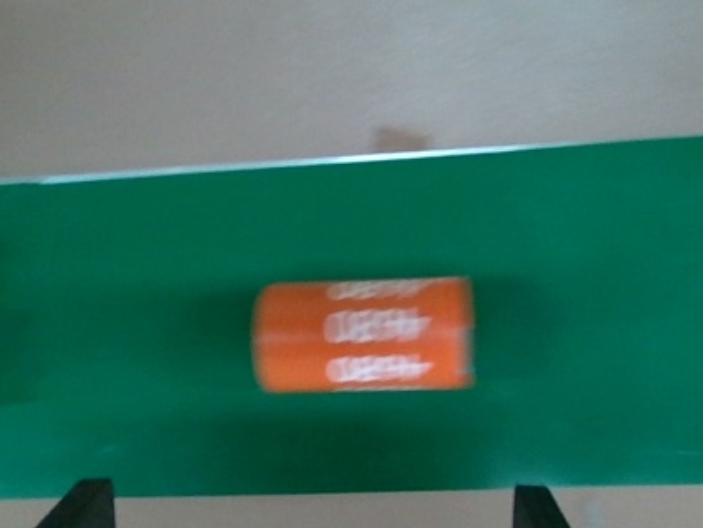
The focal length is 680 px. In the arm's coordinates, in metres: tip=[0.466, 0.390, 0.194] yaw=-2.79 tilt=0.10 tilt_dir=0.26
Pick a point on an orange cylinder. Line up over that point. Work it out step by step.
Orange cylinder: at (322, 335)
Where the gripper would land: (359, 384)
Error right in the image ≈ -0.014 m
Error up in the image ≈ 0.020 m
Image right, in the arm's axes = (cos(yaw), sin(yaw)) = (cos(-2.79), sin(-2.79)) = (-0.939, -0.344)
Image up, in the arm's axes = (-sin(yaw), cos(yaw)) = (0.344, -0.939)
Move = error right · image right + error up · image up = -0.014 · (-0.939, -0.344) + 0.020 · (0.344, -0.939) = (0.020, -0.014) m
New position = tip + move = (0.466, 0.390) + (0.020, -0.014) = (0.486, 0.376) m
Distance to move = √(0.020² + (-0.014)²) = 0.024 m
Lined up to begin with (within 0.02 m)? 0.024 ≥ 0.02, so no
